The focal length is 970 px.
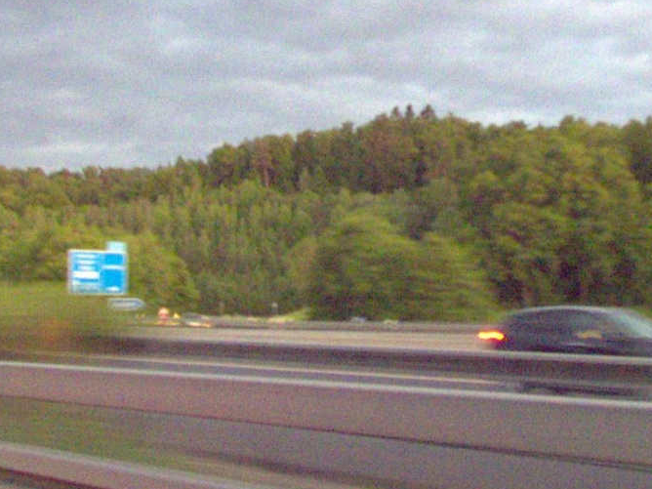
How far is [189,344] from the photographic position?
8344 mm

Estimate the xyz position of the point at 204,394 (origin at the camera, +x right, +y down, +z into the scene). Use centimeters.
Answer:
(-103, 125, 829)

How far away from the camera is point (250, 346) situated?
8.16 meters

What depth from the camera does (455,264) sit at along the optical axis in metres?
71.5

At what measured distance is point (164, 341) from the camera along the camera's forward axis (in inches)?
344

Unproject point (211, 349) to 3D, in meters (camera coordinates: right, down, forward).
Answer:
(-0.99, 0.90, 8.49)

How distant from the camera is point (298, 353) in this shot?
24.5 feet

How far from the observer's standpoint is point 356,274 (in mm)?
75916

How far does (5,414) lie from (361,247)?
67.2 metres

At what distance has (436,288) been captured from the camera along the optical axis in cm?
6991

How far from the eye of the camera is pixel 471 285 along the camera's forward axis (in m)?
69.2

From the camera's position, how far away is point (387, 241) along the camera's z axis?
78.1m

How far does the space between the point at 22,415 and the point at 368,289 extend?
6620 centimetres

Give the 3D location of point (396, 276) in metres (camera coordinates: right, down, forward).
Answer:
(5.39, 2.40, 73.02)
